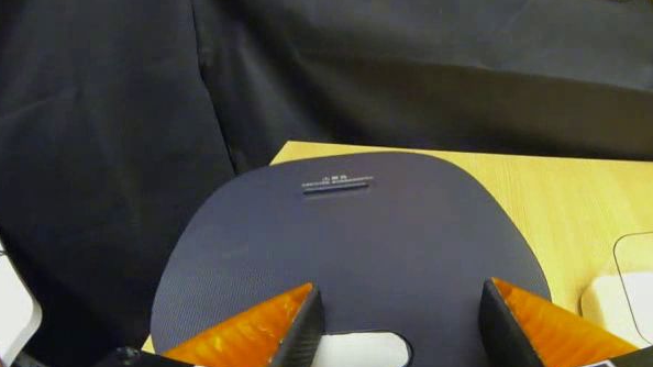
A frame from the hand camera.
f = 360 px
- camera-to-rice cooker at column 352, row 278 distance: 0.171m.
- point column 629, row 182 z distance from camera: 0.416m.
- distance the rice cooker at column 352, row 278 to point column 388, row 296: 0.022m.
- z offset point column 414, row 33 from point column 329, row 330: 0.329m.
